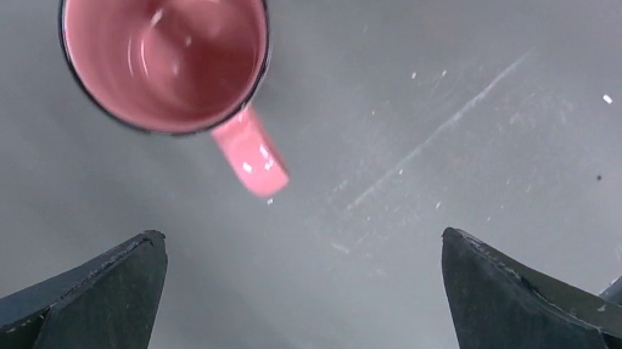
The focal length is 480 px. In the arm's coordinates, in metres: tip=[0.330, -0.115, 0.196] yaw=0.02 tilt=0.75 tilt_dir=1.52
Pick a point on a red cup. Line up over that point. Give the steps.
Red cup: at (166, 33)
Spot straight below the gripper: (287, 176)
Error right in the image ≈ -0.076 m
Error up in the image ≈ 0.093 m
Image right, in the arm's axes = (cos(yaw), sin(yaw)) = (cos(0.02), sin(0.02)) = (1.000, 0.020)
Image up, in the arm's axes = (-sin(yaw), cos(yaw)) = (-0.020, 1.000)
Move = error right × image right + error up × image up = -0.076 × (1.000, 0.020) + 0.093 × (-0.020, 1.000) = (-0.078, 0.091) m
Goal = tip + move = (0.330, -0.115) + (-0.078, 0.091) = (0.252, -0.024) m
Length of the move = √((-0.078)² + 0.091²) = 0.120 m
Lined up before the move (within 0.02 m)? 0.120 ≥ 0.02, so no
